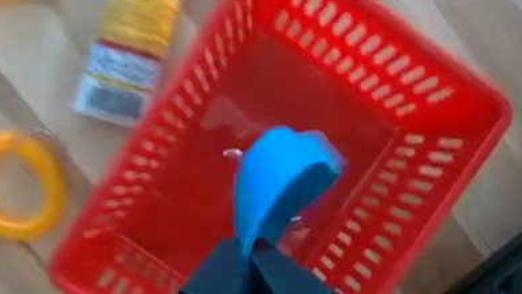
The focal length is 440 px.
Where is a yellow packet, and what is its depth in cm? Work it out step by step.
Pixel: (129, 30)
Edge pixels: (103, 15), (174, 37)
Span in the image = √((174 - 103)² + (37 - 15)²) = 74 px
Actual span ≈ 3.2 cm
Depth = focal length × actual span / span in the image = 440 × 3.2 / 74 = 19.0 cm
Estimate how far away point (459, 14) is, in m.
0.212
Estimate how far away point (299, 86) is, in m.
0.212
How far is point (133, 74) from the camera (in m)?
0.195
